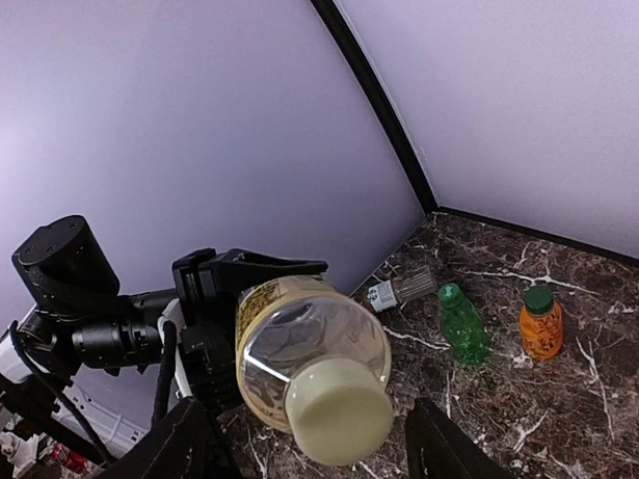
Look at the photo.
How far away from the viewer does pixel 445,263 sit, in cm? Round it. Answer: 70 cm
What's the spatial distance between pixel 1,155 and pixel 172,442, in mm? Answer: 634 mm
